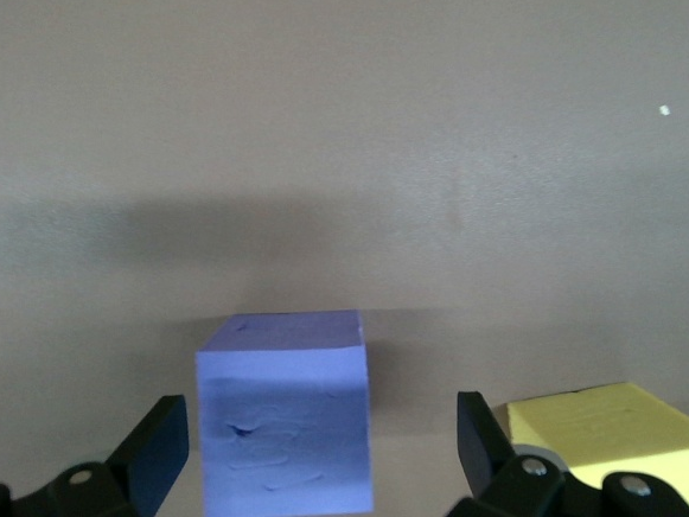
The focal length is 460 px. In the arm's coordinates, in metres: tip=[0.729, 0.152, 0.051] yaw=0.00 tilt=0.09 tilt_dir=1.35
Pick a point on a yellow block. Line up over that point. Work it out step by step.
Yellow block: at (608, 428)
Where the gripper would land: (322, 401)
Offset right in the picture ≈ 0.118 m
Offset up in the picture ≈ -0.025 m
Picture right, in the arm's axes = (cos(yaw), sin(yaw)) = (cos(0.00), sin(0.00)) = (1.000, 0.000)
Picture up, in the arm's axes = (-sin(yaw), cos(yaw)) = (0.000, 1.000)
Move = offset right × picture right + offset up × picture up = 0.118 × (1.000, 0.000) + (-0.025) × (0.000, 1.000) = (0.118, -0.025) m
Goal = tip + move = (0.729, 0.152) + (0.118, -0.025) = (0.847, 0.127) m
Distance to move = √(0.118² + (-0.025)²) = 0.121 m
Lined up before the move (within 0.02 m)? 0.121 ≥ 0.02, so no
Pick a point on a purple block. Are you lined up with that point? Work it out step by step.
Purple block: at (282, 377)
Where the gripper would land: (322, 401)
Offset right in the picture ≈ -0.013 m
Offset up in the picture ≈ 0.011 m
Picture right, in the arm's axes = (cos(yaw), sin(yaw)) = (cos(0.00), sin(0.00)) = (1.000, 0.000)
Picture up, in the arm's axes = (-sin(yaw), cos(yaw)) = (0.000, 1.000)
Move = offset right × picture right + offset up × picture up = -0.013 × (1.000, 0.000) + 0.011 × (0.000, 1.000) = (-0.013, 0.011) m
Goal = tip + move = (0.729, 0.152) + (-0.013, 0.011) = (0.716, 0.163) m
Distance to move = √((-0.013)² + 0.011²) = 0.017 m
Lined up (within 0.02 m)? 0.017 < 0.02, so yes
